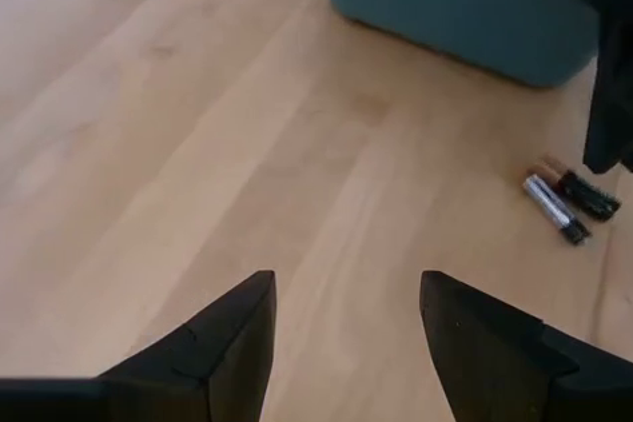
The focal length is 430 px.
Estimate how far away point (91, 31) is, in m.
0.29
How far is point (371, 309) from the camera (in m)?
0.21
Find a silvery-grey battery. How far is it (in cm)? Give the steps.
Position in the image: (540, 191)
Opposite edges: (528, 178), (582, 241)
Span in pixels = sqrt((582 - 528)^2 + (241 - 178)^2) = 83 px
True span: about 4.3 cm
Depth = focal length * true span / span in pixels = 430 * 4.3 / 83 = 22.3 cm
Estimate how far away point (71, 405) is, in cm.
3.5
